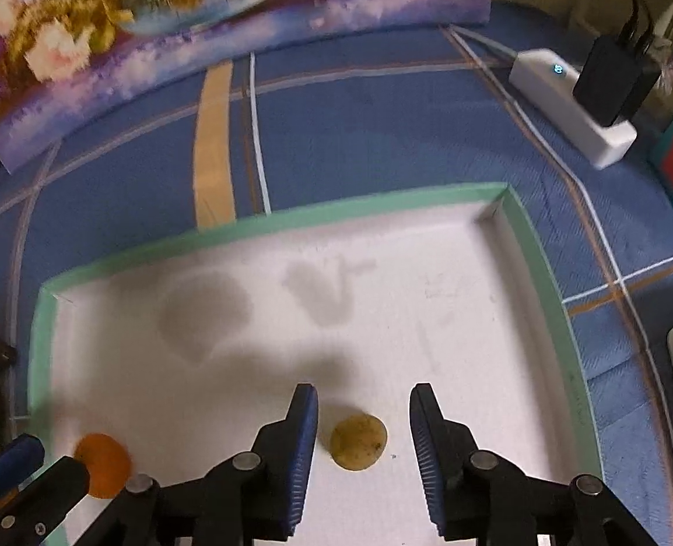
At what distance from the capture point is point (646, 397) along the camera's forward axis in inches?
5.49

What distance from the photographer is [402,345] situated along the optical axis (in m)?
0.169

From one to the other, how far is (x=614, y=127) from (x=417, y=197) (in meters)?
0.180

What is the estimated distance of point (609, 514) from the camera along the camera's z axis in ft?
0.142

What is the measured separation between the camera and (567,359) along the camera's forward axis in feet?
0.452

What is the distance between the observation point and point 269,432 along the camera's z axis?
8.6 centimetres

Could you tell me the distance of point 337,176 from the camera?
0.211 meters

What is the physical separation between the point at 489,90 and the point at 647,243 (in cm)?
17.1

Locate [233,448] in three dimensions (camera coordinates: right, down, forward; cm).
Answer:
(-5.2, 8.4, 15.5)

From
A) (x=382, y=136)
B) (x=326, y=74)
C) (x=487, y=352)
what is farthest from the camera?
(x=326, y=74)

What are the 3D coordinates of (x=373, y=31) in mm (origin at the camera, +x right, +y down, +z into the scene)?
(32, -243, 296)

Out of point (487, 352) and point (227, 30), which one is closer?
point (487, 352)

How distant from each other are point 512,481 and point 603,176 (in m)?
0.245

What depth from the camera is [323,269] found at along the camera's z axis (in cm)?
19.0

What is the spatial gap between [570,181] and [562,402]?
146 mm

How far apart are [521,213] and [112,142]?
1.073 feet

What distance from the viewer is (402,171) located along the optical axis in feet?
0.689

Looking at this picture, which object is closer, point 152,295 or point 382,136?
point 152,295

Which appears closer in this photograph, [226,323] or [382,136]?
[226,323]

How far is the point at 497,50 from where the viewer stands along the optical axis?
0.274 metres

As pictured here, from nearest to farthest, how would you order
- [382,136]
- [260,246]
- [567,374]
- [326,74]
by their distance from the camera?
[567,374]
[260,246]
[382,136]
[326,74]

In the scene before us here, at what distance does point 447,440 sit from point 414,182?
16.0 cm

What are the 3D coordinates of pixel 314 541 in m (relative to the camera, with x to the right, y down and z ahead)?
(-0.013, 0.125, 0.132)
